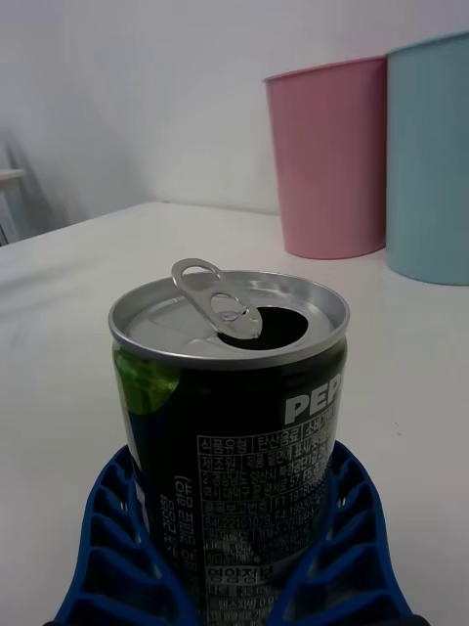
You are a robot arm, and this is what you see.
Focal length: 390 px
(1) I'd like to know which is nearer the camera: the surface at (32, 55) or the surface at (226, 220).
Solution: The surface at (226, 220).
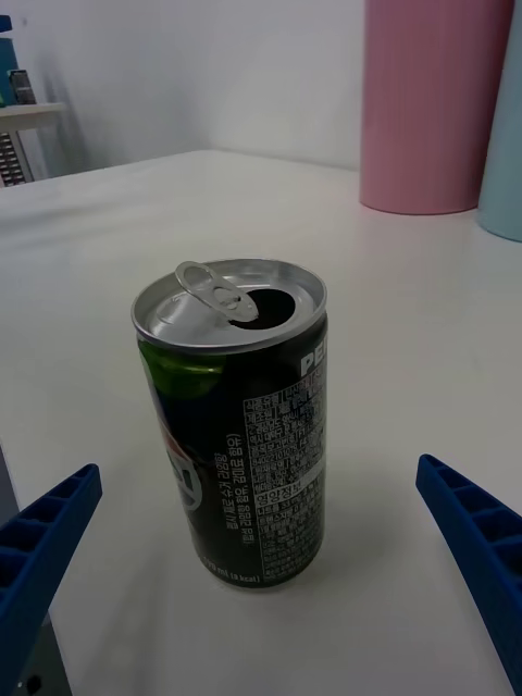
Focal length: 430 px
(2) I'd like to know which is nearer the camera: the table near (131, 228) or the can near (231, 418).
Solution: The can.
